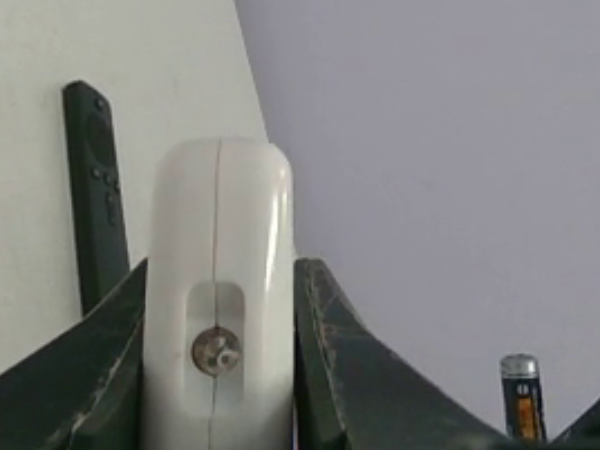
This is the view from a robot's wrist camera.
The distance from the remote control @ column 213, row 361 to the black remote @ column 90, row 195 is thirty-nine centimetres.
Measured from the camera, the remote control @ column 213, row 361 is nine centimetres away.
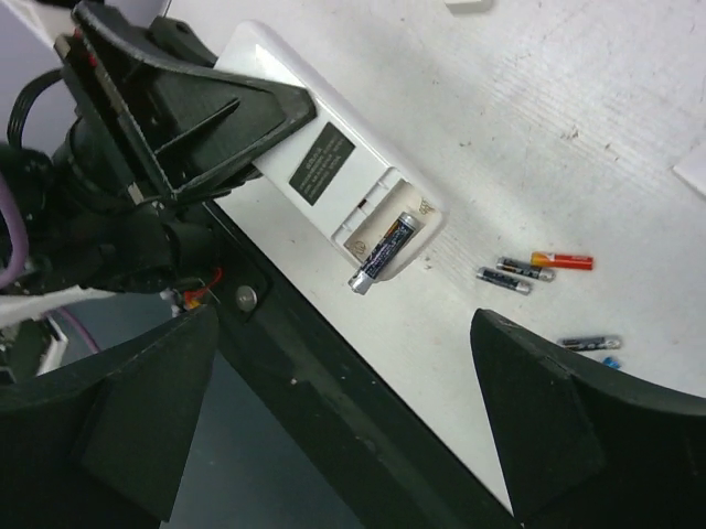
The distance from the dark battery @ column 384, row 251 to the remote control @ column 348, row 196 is three centimetres.
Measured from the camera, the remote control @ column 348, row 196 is twenty centimetres away.
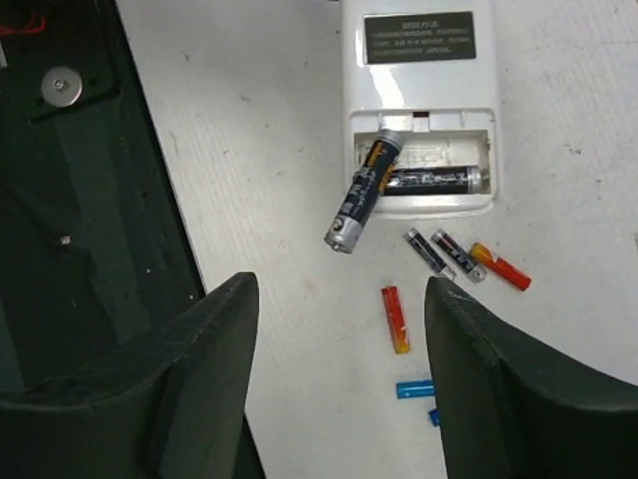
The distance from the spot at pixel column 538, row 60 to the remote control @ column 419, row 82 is twenty-three centimetres.
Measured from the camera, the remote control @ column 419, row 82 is eighteen centimetres away.
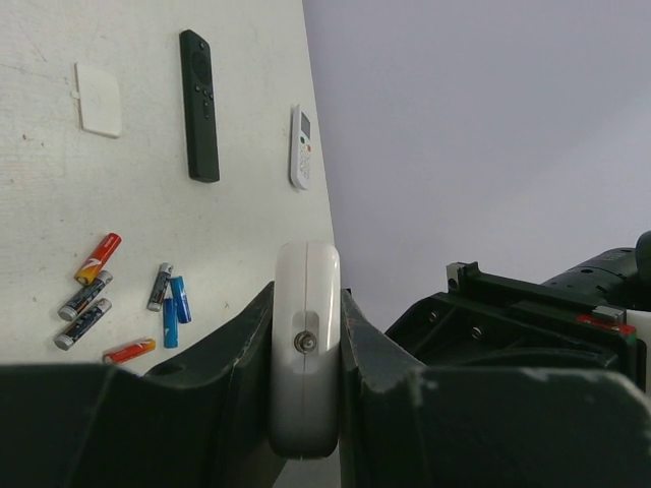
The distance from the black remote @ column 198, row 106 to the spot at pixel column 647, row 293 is thirty-nine centimetres.
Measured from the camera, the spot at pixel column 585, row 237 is seventy-two centimetres away.
